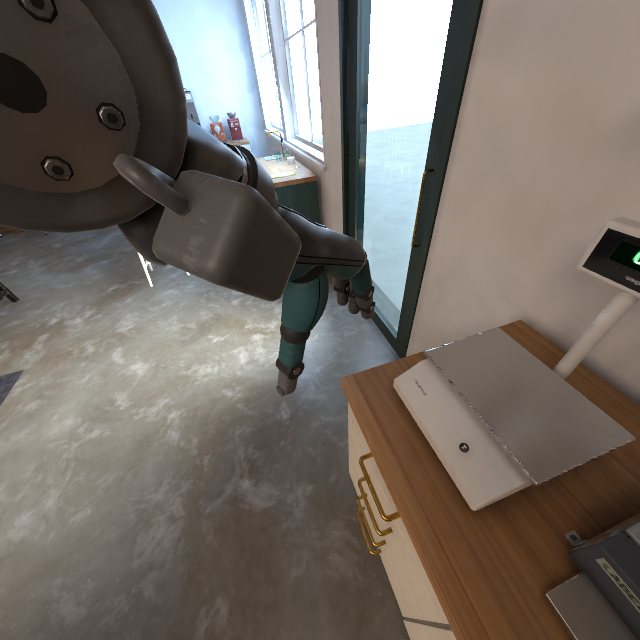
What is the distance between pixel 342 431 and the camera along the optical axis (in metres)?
1.544

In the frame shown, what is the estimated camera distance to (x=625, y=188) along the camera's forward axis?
558mm

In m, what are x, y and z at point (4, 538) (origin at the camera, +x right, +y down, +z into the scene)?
(-1.551, 1.074, 1.286)

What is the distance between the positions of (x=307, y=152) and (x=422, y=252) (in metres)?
2.006

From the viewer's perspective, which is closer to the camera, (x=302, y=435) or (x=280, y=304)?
(x=302, y=435)

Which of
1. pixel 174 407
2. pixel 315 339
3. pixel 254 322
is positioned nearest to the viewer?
pixel 174 407

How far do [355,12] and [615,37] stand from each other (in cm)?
134.7

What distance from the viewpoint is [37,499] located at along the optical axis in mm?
1404

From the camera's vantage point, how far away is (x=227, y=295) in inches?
105.21

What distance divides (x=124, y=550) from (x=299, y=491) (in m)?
0.835

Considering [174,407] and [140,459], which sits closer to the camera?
[140,459]

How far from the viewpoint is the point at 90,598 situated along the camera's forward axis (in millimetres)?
1105

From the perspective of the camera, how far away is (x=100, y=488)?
1419mm

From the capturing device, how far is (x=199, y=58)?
3.992m

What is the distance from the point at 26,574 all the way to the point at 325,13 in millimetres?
3292

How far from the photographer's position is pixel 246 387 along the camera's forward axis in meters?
1.827

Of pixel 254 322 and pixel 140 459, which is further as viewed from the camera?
pixel 254 322

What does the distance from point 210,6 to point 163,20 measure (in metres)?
0.689

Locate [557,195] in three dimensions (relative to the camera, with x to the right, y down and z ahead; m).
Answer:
(0.616, -0.323, 0.679)

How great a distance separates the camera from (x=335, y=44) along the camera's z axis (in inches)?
60.87

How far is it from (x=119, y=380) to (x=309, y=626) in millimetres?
1894

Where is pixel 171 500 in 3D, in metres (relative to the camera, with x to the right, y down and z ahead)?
(-0.766, 0.931, 1.350)

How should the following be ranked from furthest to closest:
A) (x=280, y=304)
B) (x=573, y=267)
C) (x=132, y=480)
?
(x=280, y=304), (x=132, y=480), (x=573, y=267)
